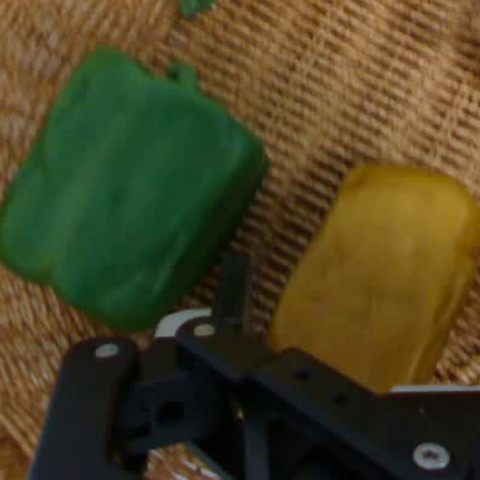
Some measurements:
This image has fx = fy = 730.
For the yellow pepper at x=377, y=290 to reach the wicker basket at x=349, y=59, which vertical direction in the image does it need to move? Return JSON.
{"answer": "up"}

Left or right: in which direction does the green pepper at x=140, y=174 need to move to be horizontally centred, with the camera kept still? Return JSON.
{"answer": "right"}

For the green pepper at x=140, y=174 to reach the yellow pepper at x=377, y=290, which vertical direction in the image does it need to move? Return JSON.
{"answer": "down"}

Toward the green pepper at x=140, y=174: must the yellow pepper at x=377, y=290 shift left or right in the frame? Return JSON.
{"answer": "left"}

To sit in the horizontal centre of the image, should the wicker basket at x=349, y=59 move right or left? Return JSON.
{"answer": "left"}

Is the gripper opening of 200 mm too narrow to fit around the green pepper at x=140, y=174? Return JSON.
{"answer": false}

